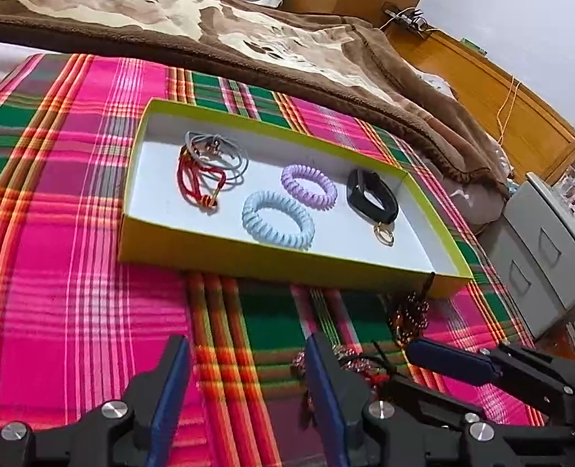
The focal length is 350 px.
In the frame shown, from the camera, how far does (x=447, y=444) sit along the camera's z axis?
70 mm

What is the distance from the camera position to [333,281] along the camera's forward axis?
0.752ft

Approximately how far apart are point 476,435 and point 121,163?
26.2 cm

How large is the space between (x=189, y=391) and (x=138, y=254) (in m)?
0.078

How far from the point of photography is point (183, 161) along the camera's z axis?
25.3cm

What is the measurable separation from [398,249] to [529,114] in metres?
1.403

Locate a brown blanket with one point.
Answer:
(167, 12)

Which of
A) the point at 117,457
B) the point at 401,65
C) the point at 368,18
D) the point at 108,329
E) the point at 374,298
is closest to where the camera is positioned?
the point at 117,457

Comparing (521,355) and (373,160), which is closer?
(521,355)

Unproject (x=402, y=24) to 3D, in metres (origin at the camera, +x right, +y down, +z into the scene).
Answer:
(0.733, -1.273, 1.764)

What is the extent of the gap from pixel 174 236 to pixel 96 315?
2.24 inches

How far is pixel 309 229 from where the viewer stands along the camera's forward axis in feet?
0.847

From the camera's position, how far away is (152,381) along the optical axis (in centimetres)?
8.5

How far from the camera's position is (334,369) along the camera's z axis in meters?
0.096

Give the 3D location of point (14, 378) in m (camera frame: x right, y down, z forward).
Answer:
(-0.117, 0.063, 0.107)

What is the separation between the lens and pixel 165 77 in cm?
36.7

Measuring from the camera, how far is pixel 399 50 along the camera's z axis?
1851 millimetres

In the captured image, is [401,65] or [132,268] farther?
[401,65]
